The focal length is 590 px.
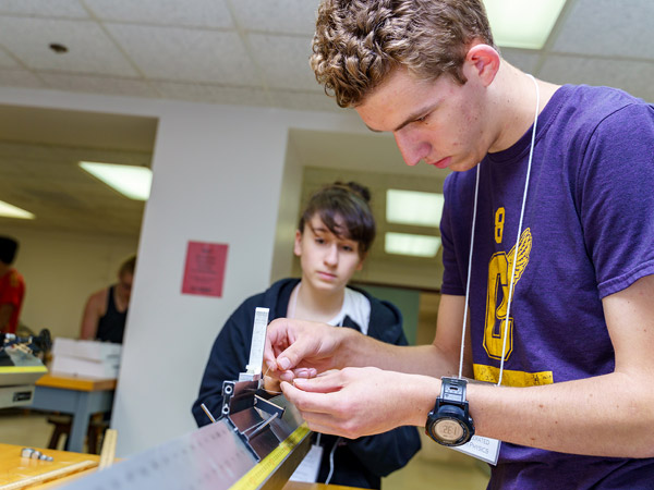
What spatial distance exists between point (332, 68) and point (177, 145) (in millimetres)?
3035

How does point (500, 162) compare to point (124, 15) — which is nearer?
point (500, 162)

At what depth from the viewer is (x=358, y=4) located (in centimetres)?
92

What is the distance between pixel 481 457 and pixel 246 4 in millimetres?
2256

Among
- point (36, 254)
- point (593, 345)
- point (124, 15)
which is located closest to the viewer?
point (593, 345)

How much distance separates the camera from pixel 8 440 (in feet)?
18.9

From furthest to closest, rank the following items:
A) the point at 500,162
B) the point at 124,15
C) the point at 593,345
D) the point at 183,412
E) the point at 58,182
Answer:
the point at 58,182 → the point at 183,412 → the point at 124,15 → the point at 500,162 → the point at 593,345

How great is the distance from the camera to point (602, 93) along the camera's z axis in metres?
0.91

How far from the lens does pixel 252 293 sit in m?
3.62

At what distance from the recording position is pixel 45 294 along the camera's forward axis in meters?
10.3

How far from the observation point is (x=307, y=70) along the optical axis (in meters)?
3.19

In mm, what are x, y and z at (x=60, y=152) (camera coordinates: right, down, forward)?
(-2483, -858, 5542)

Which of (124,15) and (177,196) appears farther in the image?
(177,196)

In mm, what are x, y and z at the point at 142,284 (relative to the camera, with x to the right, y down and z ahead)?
(-1142, 246, 3675)

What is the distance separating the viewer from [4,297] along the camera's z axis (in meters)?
4.80

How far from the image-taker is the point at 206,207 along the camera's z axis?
3.72m

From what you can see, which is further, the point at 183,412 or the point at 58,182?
the point at 58,182

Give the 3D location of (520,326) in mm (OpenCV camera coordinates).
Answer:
(311, 131, 952)

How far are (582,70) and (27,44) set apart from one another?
9.61 feet

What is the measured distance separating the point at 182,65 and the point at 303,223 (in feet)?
5.55

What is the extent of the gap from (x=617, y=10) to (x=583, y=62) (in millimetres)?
468

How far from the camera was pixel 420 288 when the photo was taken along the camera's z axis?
9481 millimetres

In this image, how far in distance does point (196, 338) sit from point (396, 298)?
652cm
